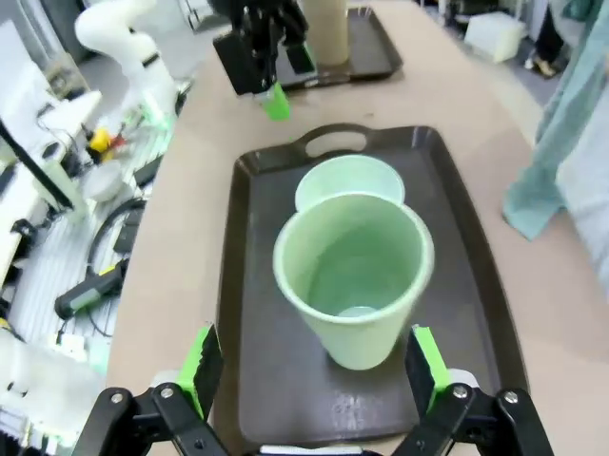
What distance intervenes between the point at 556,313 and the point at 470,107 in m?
0.352

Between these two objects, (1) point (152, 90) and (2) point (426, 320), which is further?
(1) point (152, 90)

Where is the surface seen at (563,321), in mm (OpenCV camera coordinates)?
(264, 89, 281)

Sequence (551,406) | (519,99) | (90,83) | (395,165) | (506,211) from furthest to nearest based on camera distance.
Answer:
(90,83), (519,99), (395,165), (506,211), (551,406)

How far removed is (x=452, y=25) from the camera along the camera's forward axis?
2.489 m

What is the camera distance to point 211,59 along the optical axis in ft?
2.497

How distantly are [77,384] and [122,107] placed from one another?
768 mm

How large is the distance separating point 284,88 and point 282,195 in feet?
0.842

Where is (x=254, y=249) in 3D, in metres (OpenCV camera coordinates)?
(-0.064, 0.016, 0.400)

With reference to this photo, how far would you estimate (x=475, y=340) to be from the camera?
0.291 metres

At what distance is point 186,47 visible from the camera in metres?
3.031

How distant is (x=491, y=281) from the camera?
0.306m

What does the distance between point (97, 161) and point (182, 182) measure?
0.501 meters

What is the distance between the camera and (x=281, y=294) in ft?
1.182

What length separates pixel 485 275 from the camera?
314 millimetres

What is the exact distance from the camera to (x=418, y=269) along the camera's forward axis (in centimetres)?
19.0

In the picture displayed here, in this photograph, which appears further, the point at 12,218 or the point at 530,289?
the point at 12,218

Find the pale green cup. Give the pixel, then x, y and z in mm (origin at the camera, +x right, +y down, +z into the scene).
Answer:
(354, 275), at (37, 33, 281)
